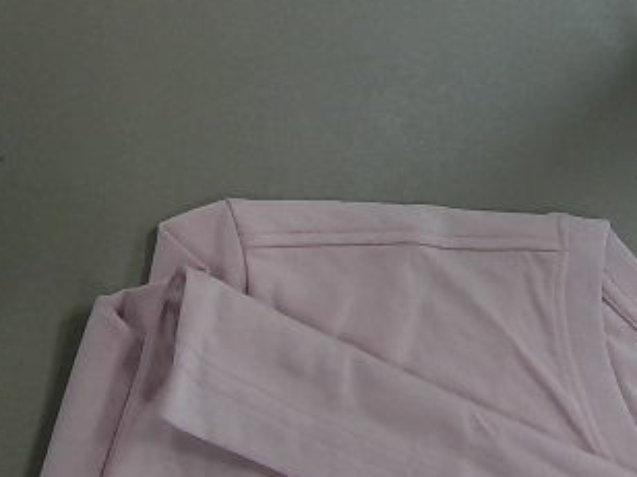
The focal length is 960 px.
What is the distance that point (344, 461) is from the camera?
295mm

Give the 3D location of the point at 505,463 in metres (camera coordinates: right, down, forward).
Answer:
(0.060, 0.073, 0.321)

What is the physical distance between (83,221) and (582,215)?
0.621 ft

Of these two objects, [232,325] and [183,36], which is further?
[183,36]

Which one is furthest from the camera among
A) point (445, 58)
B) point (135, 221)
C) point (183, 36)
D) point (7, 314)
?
point (445, 58)

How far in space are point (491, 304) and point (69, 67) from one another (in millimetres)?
162

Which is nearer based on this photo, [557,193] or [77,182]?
[77,182]

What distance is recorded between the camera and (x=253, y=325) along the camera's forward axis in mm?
292

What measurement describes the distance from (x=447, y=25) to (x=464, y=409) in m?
0.144

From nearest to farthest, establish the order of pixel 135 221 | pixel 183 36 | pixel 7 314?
1. pixel 7 314
2. pixel 135 221
3. pixel 183 36

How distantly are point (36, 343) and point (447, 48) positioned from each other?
0.188 meters

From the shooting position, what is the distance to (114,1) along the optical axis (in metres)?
0.302

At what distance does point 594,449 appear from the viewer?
0.339 metres

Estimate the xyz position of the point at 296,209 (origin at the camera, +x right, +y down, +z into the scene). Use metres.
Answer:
(-0.007, -0.009, 0.311)

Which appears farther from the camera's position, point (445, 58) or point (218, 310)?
point (445, 58)

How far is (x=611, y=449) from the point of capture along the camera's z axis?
34.2 cm

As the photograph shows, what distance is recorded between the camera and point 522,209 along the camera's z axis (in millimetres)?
355

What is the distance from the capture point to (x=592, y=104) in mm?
386

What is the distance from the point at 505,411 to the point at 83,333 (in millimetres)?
142

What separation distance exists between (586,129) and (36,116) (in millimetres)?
214

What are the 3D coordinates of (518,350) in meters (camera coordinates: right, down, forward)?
(0.068, 0.038, 0.336)

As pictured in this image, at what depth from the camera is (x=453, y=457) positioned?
31.3 centimetres

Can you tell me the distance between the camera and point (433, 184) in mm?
340
